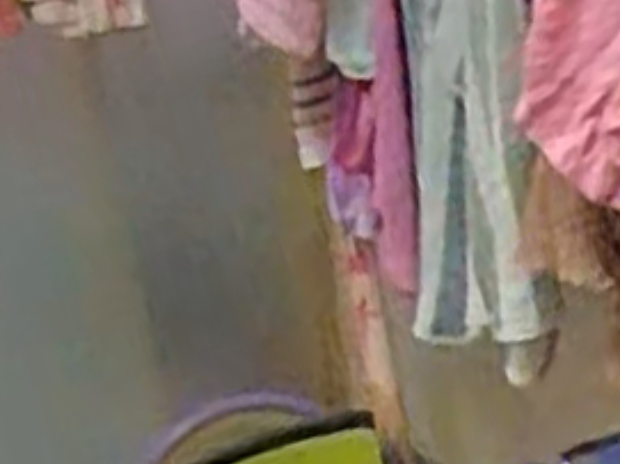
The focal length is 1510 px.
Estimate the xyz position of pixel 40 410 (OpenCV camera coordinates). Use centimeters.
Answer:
(-33.3, 22.2, 195.3)

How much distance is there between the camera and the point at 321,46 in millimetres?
1151

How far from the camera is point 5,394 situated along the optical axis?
194.5 cm

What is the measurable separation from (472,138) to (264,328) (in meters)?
0.880

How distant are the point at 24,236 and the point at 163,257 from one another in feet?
0.523

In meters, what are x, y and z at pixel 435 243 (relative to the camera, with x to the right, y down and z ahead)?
(0.089, 0.008, 1.071)

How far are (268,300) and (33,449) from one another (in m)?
0.444

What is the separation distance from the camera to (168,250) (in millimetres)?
1733

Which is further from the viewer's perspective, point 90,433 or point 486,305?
point 90,433

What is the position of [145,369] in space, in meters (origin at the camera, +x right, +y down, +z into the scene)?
(-0.198, 0.167, 1.888)

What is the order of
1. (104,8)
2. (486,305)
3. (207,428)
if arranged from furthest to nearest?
(207,428), (104,8), (486,305)

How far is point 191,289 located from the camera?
1773mm

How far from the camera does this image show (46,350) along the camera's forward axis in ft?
6.193

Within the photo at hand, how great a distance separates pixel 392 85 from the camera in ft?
3.585

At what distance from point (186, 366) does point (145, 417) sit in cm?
9.8

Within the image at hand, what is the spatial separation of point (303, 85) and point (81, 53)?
0.447m

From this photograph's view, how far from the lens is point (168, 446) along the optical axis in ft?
6.306

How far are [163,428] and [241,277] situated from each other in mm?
282

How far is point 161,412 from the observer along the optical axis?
6.295ft

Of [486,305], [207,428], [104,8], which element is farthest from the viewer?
[207,428]

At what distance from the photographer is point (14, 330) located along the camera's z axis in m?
1.878

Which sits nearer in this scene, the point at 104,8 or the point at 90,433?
the point at 104,8
